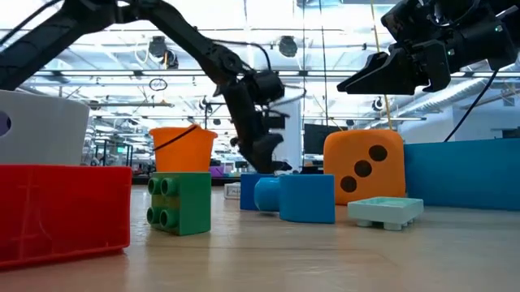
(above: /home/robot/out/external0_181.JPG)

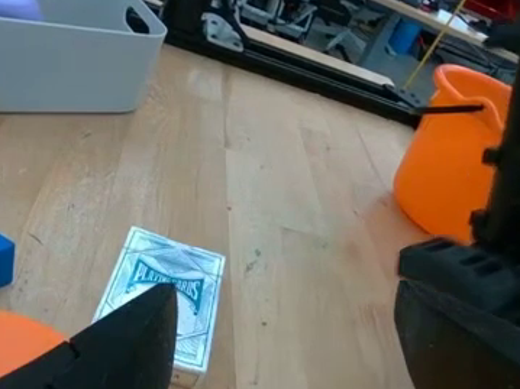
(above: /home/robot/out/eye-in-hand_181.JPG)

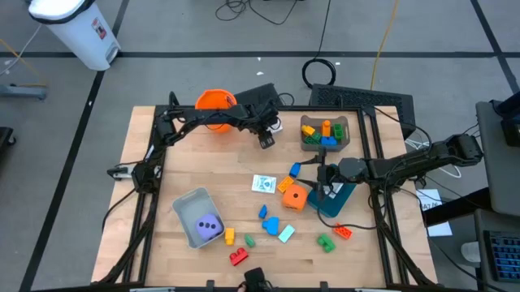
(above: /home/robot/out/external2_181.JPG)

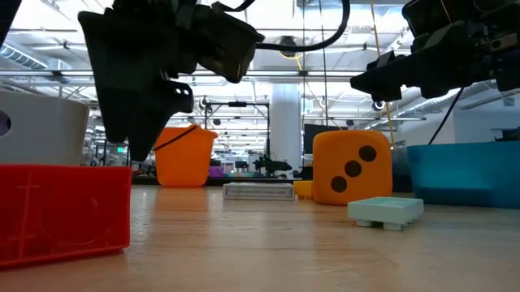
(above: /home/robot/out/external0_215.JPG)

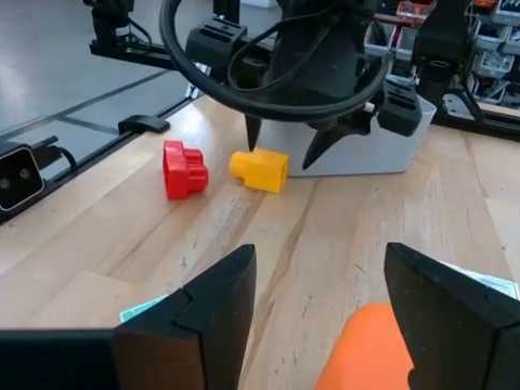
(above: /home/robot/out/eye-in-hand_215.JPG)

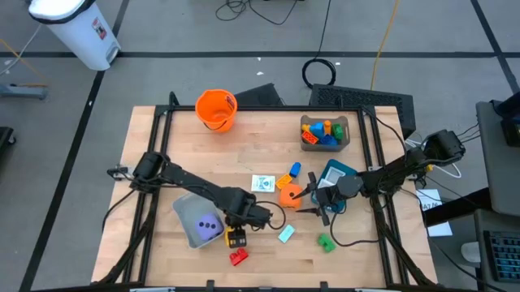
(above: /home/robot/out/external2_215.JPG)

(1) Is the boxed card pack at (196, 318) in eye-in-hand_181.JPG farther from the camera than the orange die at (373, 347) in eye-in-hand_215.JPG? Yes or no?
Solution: yes
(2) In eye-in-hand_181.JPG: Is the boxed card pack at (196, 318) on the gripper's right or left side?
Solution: left
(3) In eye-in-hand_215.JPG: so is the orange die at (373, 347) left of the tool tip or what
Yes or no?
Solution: no
